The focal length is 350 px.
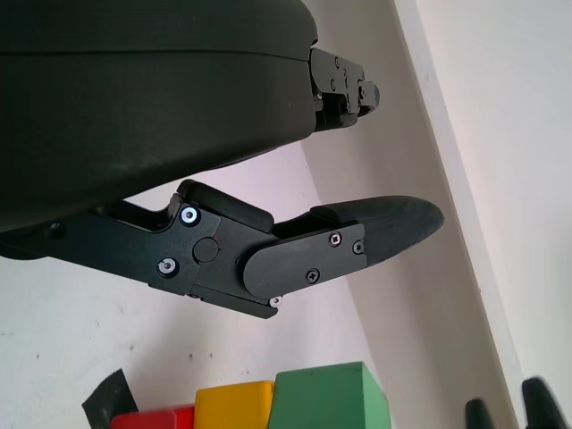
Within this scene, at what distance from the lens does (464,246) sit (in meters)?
0.512

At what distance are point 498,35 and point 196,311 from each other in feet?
1.664

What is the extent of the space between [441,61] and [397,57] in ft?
0.201

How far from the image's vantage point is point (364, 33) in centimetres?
50.0

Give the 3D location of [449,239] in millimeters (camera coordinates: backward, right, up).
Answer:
(-528, 248, -43)

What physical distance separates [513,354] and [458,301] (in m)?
0.107

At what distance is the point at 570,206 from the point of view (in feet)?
1.598

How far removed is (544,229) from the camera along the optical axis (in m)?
0.502

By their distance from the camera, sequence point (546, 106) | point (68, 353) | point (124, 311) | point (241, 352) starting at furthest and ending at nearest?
point (546, 106) > point (241, 352) > point (124, 311) > point (68, 353)

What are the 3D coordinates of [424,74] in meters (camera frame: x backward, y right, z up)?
(-0.472, 0.189, 0.185)

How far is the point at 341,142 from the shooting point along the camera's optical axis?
0.557 m

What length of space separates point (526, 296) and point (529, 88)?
304mm

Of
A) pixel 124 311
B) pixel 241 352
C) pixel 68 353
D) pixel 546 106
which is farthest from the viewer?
pixel 546 106

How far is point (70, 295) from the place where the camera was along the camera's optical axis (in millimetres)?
192

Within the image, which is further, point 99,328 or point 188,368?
point 188,368

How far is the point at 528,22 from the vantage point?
17.73 inches

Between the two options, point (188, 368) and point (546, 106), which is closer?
point (188, 368)

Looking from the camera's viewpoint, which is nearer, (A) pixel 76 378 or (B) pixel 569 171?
(A) pixel 76 378

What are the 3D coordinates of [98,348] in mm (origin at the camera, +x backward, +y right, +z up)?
(-198, -106, -78)

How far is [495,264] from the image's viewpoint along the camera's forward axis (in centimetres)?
52.7

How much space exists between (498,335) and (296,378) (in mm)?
484

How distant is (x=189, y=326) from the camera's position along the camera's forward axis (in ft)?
0.874

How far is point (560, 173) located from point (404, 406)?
46.2 cm
